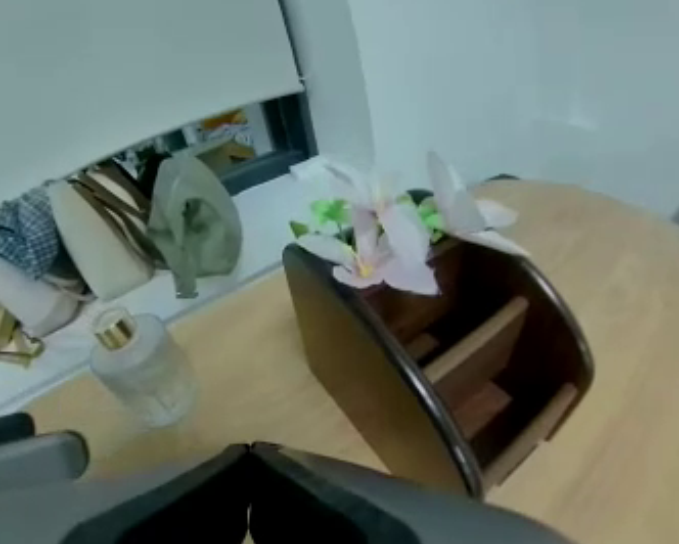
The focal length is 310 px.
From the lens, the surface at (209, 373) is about 254 millimetres away.
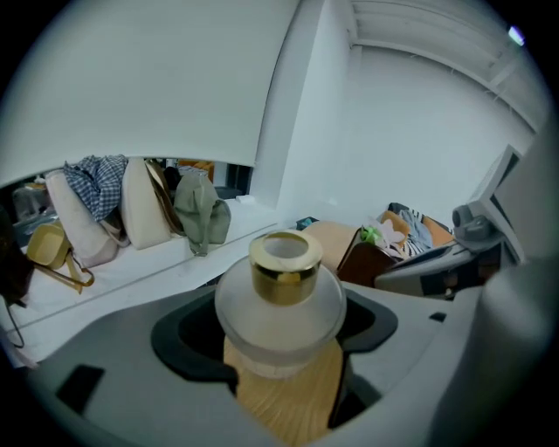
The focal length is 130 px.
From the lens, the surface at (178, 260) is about 372 millimetres away.
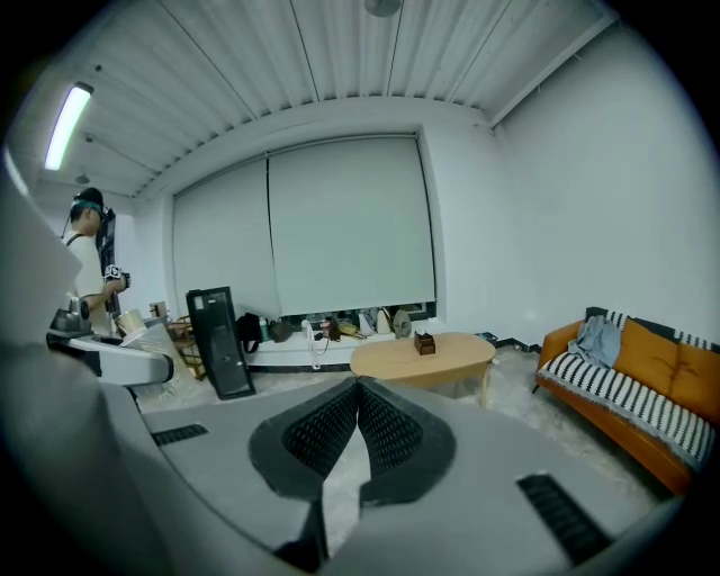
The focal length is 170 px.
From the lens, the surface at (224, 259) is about 1761 millimetres away.
